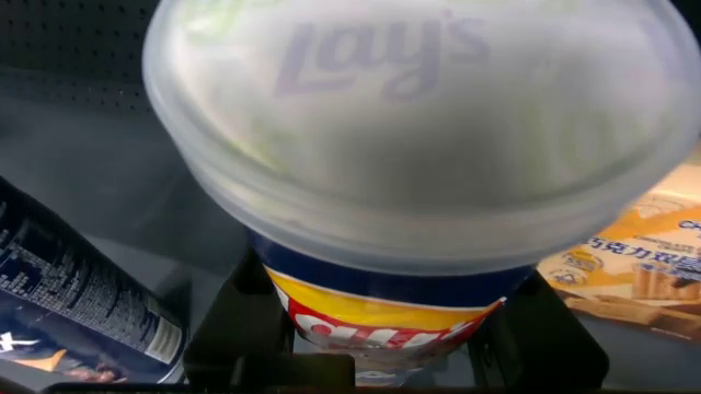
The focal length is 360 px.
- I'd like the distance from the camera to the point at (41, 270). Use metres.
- That's 0.157 metres.
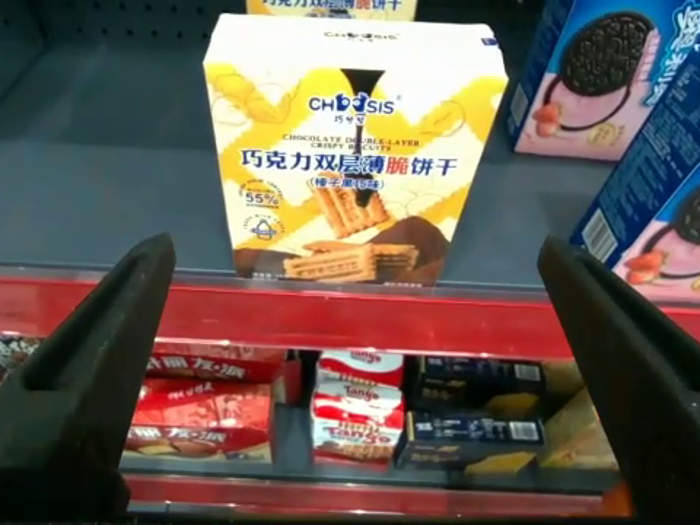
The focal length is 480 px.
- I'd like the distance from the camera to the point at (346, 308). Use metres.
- That's 0.244 metres.
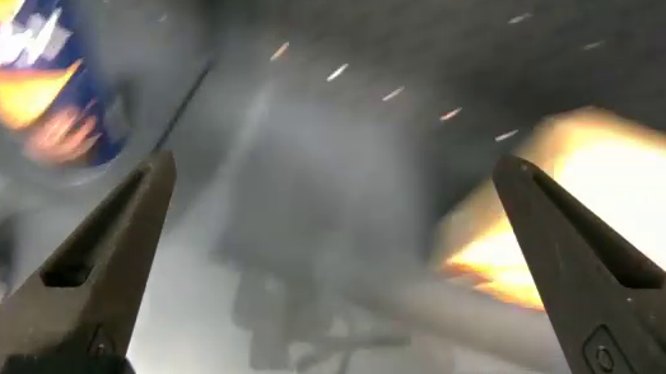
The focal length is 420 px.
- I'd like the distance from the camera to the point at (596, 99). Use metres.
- That's 0.279 metres.
